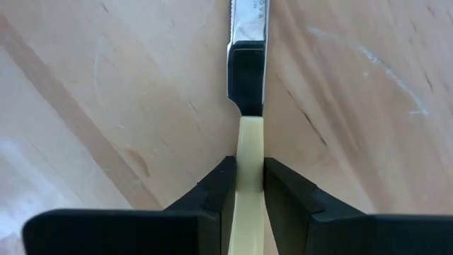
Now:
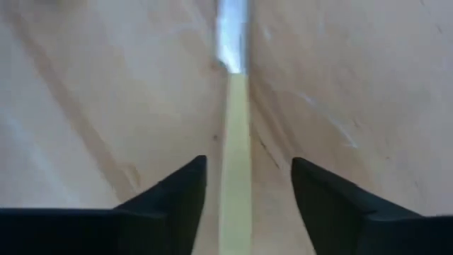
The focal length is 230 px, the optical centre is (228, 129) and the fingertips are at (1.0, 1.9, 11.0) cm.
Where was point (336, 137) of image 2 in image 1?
[401, 103]
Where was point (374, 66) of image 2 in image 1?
out of view
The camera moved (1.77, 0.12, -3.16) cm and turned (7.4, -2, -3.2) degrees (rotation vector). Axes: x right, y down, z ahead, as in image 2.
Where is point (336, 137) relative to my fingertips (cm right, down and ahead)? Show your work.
In image 1: (401, 103)
Lens distortion: small
Corrected for the turn = (401, 103) rotated by (-7.4, 2, 3.2) degrees = (414, 143)
Shift in x = 414 - 336 = 78 px
Pixels from centre = 414 - 228 = 186 px
Depth = (focal length * move right - pixels from centre * move ahead) / shift = (230 * 1.77 - 186 * (-3.16)) / 78 = (407.1 - (-587.76)) / 78 = 994.86 / 78 = 12.8 cm
Right of the camera = (x - centre x) * depth / focal length = (336 - 228) * 12.8 / 230 = 6.0 cm
Down from the camera = (y - centre y) * depth / focal length = (137 - 129) * 12.8 / 230 = 0.4 cm
From the fingertips = (right, down, depth) - fingertips = (6.0, 0.4, 12.8) - (1.0, 1.9, 11.0) = (5.0, -1.5, 1.8) cm
Between the fingers? no
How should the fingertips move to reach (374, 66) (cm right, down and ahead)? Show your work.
In image 1: out of view, so can't triangulate
Estimated depth ~ 11.7 cm
Right of the camera = (x - centre x) * depth / focal length = (374 - 228) * 11.7 / 230 = 7.4 cm
Down from the camera = (y - centre y) * depth / focal length = (66 - 129) * 11.7 / 230 = -3.2 cm
From the fingertips = (right, down, depth) - fingertips = (7.4, -3.2, 11.7) - (1.0, 1.9, 11.0) = (6.4, -5.1, 0.7) cm
Between the fingers? no
